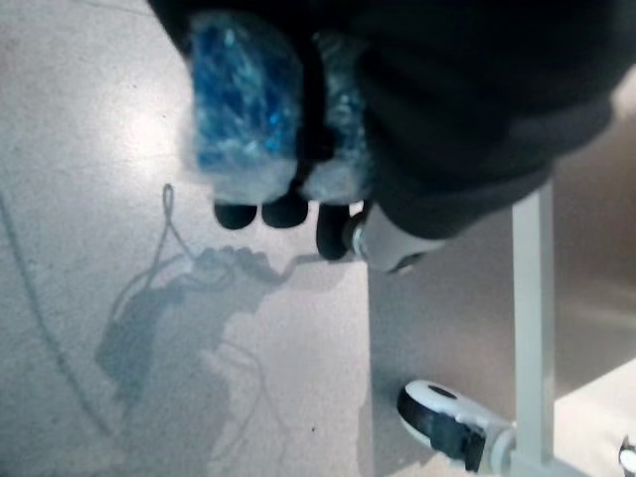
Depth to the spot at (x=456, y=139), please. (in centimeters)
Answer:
6.6
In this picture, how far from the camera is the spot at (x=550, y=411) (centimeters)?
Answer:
35.7
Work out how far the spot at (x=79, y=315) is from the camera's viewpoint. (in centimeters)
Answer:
33.0
